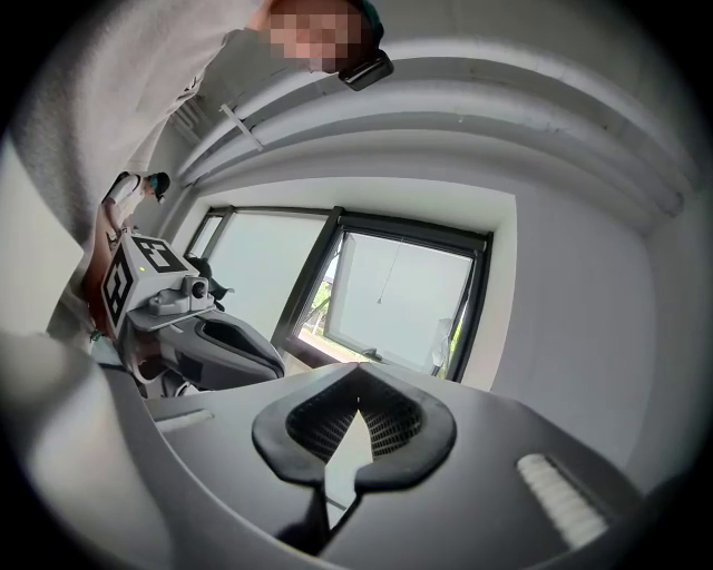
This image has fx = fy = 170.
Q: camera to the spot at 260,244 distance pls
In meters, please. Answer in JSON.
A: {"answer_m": 1.306}
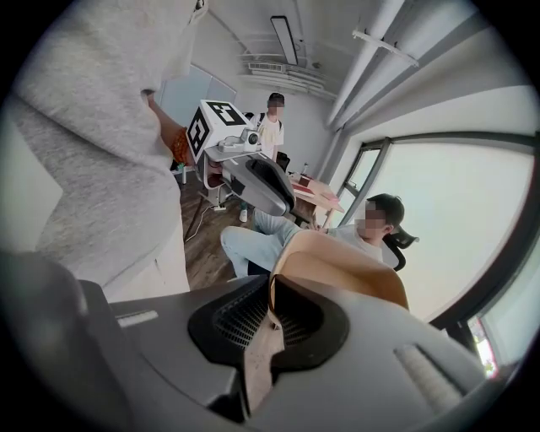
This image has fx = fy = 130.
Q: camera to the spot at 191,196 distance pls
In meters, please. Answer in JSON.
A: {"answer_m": 1.901}
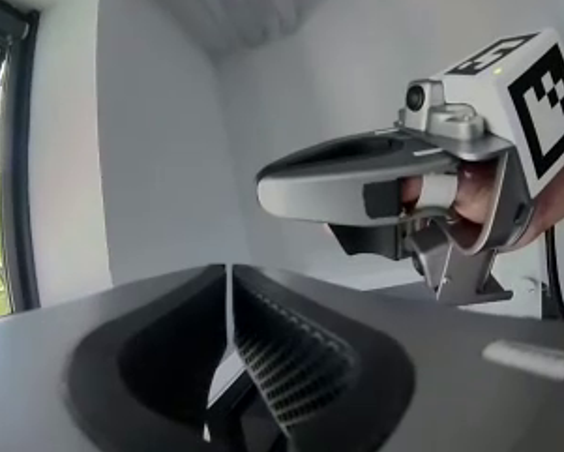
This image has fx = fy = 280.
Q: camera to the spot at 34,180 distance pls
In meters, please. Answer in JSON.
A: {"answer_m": 0.523}
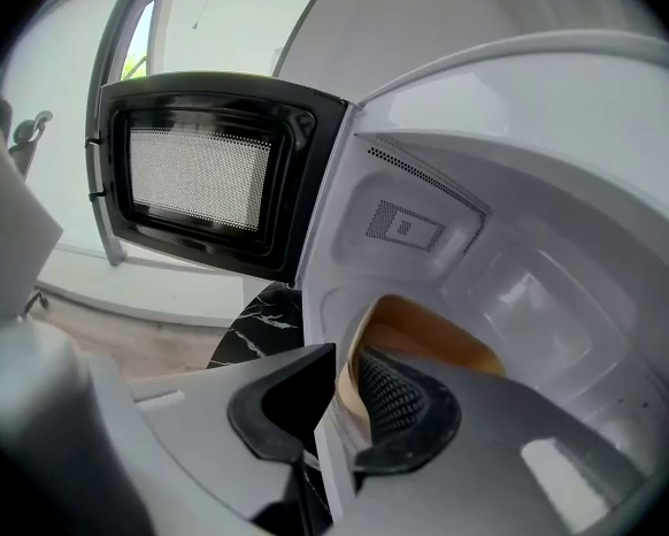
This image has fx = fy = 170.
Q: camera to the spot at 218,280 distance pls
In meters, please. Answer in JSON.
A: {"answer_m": 0.921}
